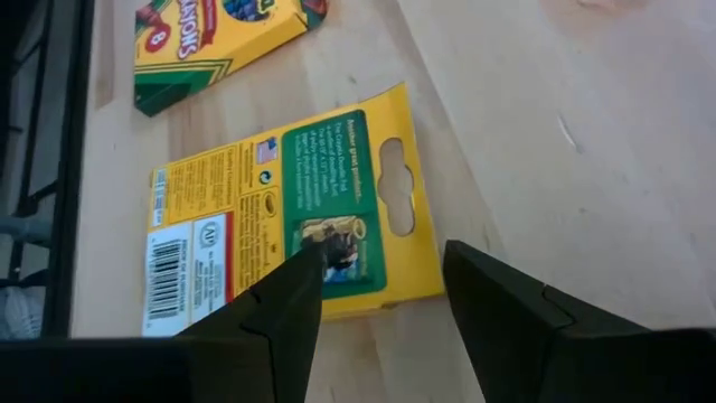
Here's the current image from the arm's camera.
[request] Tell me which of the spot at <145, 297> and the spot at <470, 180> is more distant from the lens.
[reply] spot at <145, 297>
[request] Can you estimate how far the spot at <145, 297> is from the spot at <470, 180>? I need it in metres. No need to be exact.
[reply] 0.13
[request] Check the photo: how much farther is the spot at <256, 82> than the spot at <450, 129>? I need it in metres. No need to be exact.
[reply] 0.04
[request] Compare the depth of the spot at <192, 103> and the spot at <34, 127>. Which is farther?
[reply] spot at <34, 127>
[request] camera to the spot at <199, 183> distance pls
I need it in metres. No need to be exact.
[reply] 0.15
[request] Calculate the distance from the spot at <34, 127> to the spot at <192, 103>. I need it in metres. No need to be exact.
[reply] 0.14
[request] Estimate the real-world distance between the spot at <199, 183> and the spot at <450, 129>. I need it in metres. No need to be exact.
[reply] 0.10
